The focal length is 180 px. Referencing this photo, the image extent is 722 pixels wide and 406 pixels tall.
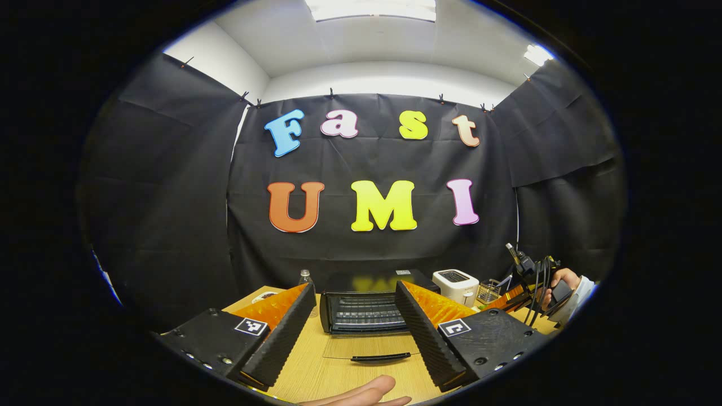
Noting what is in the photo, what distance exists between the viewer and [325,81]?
1108mm

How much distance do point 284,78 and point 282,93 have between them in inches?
14.70

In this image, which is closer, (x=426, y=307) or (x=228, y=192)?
(x=426, y=307)

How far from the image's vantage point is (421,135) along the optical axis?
3.163 feet

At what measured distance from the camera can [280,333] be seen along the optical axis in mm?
64

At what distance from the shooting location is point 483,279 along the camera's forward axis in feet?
2.496

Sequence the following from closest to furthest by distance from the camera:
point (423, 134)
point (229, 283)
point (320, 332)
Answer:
point (320, 332), point (229, 283), point (423, 134)

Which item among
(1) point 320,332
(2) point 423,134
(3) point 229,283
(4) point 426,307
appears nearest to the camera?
(4) point 426,307

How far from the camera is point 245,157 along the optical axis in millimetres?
879

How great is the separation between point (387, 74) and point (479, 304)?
1.775m

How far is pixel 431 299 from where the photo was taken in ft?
0.336

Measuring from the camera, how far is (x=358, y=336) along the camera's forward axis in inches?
15.73

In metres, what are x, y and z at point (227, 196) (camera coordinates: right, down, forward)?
(-0.741, -0.067, 0.825)

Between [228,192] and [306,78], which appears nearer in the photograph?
[228,192]

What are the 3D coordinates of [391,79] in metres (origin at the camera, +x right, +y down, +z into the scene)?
(0.260, -1.147, 1.067)

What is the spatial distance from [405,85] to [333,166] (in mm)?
957

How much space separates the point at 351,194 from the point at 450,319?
0.851 metres

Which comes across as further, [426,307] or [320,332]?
[320,332]

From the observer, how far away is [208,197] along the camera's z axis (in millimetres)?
691

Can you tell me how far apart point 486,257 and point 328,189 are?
975mm

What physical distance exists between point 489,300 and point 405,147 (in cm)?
96.1

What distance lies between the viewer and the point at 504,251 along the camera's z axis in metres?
0.745

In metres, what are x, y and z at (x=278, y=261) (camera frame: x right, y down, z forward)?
(-0.411, 0.318, 0.824)
